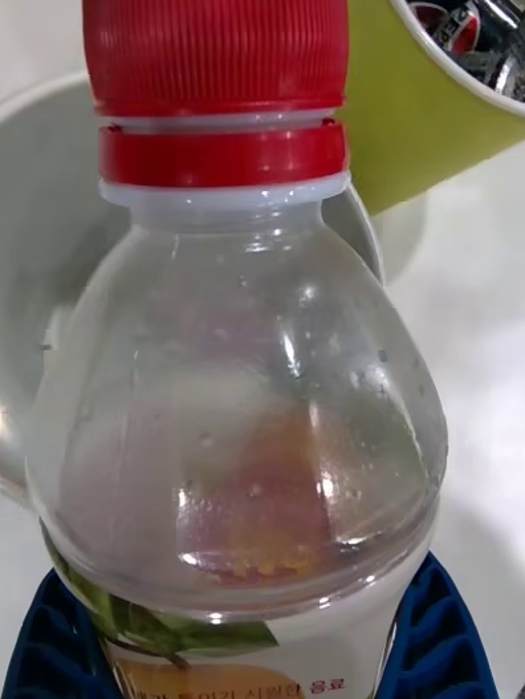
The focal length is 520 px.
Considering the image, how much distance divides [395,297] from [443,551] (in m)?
0.251

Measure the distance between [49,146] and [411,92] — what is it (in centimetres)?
20.5

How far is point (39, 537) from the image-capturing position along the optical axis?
40.2cm

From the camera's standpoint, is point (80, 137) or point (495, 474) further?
point (495, 474)

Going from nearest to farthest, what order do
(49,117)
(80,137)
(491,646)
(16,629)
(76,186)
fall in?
(49,117) < (80,137) < (76,186) < (16,629) < (491,646)

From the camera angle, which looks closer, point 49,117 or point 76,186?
point 49,117

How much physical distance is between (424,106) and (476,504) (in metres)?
0.377

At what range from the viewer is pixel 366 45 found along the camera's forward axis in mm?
312

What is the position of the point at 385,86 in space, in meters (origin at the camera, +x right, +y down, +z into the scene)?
(0.074, -0.159, 0.322)

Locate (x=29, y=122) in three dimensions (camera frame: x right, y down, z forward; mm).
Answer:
(-101, -98, 228)

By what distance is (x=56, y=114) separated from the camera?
0.233 metres

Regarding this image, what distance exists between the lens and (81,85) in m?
0.225

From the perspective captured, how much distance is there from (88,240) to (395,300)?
0.295 meters

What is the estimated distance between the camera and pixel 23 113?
22.1cm

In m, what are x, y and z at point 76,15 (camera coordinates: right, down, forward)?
(-0.159, -0.285, 0.452)

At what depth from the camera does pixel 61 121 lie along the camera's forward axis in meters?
0.238

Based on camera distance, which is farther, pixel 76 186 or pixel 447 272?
pixel 447 272

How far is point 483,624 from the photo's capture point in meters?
0.500

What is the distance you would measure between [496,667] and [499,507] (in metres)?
0.157

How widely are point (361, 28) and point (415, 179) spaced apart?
137mm

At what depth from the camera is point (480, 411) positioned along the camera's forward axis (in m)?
0.526

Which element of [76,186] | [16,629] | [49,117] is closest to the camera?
[49,117]

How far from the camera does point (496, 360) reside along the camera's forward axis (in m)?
0.539
